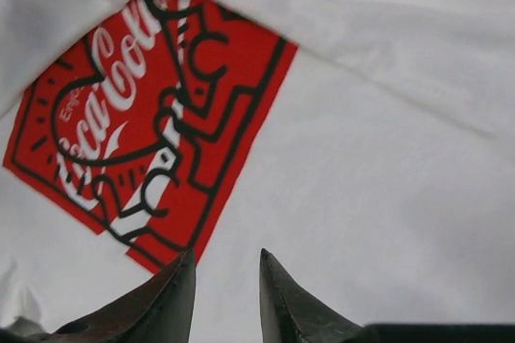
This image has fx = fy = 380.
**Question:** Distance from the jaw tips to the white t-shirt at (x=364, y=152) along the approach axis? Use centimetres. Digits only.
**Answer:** 11.5

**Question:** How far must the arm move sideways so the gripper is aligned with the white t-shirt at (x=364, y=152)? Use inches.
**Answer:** right 3.5

